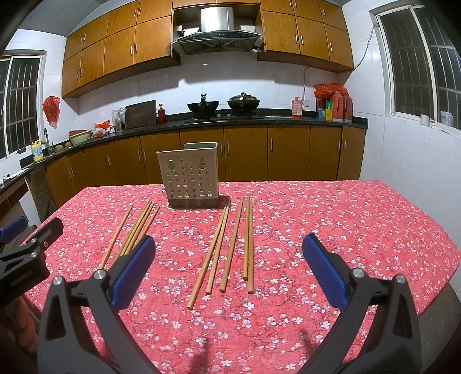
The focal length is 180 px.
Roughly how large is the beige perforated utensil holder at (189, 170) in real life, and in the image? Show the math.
Actual size ≈ 15.5 cm
Edge pixels: (186, 143), (189, 207)
Size in the image = √((189 - 186)² + (207 - 143)²) = 64 px
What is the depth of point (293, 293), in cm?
19.8
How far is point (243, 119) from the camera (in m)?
1.45
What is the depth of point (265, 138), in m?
1.48
